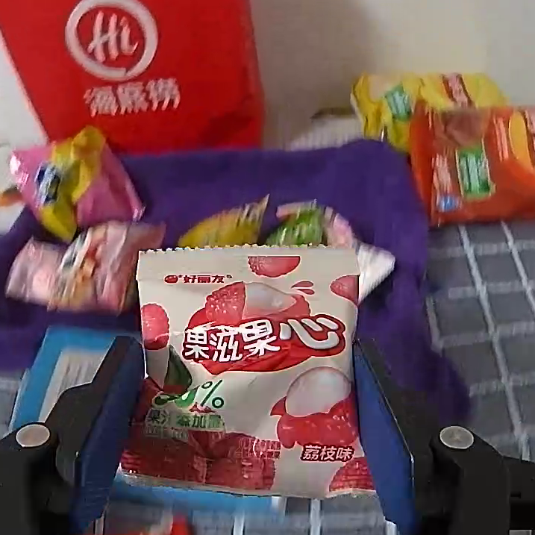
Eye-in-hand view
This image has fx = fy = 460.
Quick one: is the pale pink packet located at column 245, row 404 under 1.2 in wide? No.
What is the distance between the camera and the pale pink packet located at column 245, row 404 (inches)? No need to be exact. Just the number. 4
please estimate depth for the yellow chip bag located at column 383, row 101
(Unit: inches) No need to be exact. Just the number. 16
